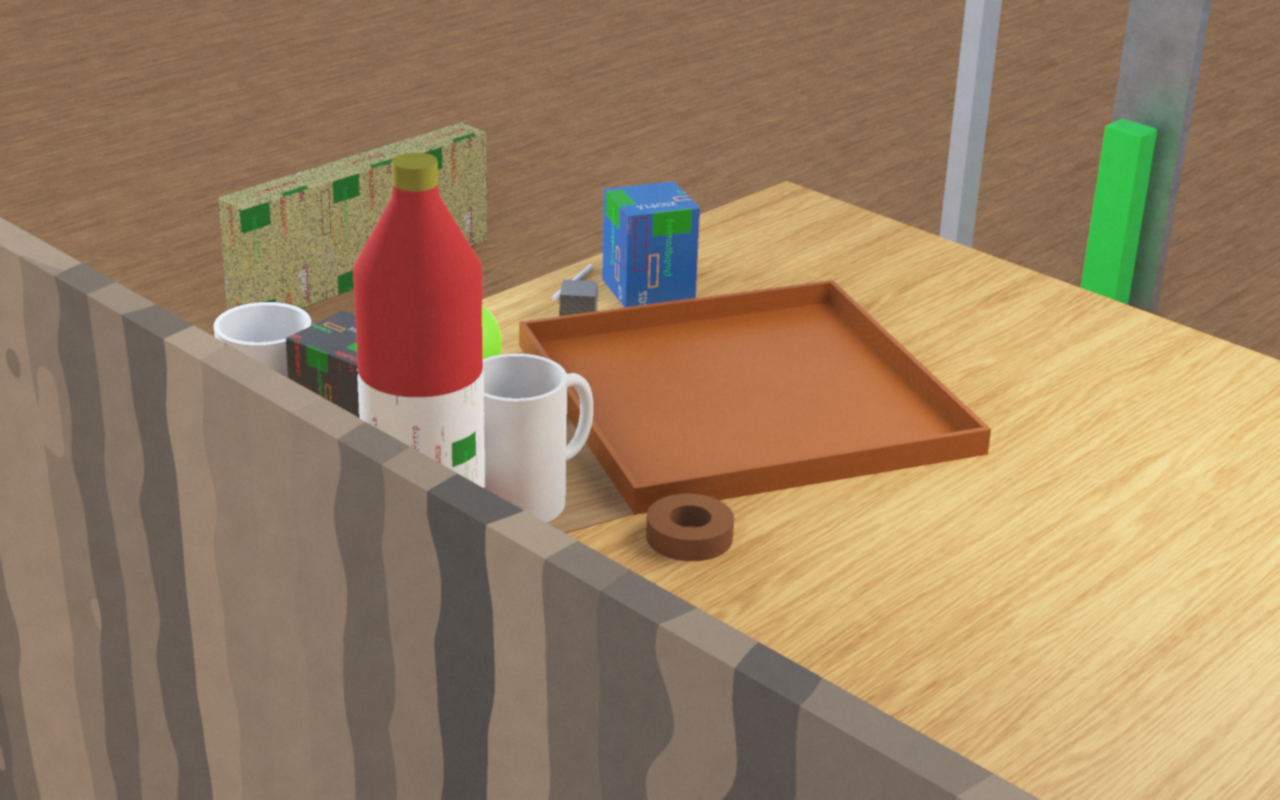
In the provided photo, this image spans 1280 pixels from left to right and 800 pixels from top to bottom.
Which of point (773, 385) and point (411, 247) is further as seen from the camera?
point (773, 385)

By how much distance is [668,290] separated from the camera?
180.6cm

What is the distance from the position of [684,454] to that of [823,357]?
0.222 metres

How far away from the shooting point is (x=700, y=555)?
55.93 inches

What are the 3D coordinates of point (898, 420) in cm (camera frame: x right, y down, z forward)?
(21.9, 1.7, 161.8)

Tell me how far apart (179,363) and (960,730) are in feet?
1.905

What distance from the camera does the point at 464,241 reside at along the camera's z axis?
1298mm

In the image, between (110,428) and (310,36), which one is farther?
(310,36)

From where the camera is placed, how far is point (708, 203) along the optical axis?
4.131 m

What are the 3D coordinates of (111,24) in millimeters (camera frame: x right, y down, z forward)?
(-1415, -1005, 5106)

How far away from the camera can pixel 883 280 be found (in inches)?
73.79

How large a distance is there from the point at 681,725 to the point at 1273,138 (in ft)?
13.714

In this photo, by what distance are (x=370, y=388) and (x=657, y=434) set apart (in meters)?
0.334

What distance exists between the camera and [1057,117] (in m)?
4.679

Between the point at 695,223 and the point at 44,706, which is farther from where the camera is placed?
the point at 695,223

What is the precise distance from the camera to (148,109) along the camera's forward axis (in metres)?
4.542

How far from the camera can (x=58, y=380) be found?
3.495ft
